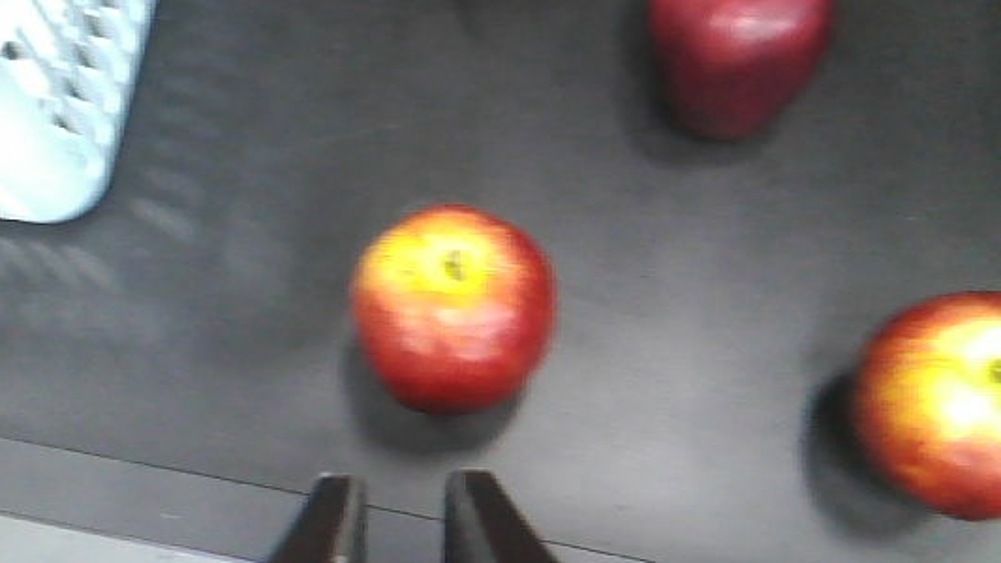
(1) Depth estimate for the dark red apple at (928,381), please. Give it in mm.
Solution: It's 312 millimetres away.
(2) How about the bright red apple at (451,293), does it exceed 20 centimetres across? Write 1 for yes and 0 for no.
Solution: 0
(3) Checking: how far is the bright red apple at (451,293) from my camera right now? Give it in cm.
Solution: Looks like 32.9 centimetres.
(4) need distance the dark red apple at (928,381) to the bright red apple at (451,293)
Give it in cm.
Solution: I get 16.2 centimetres.
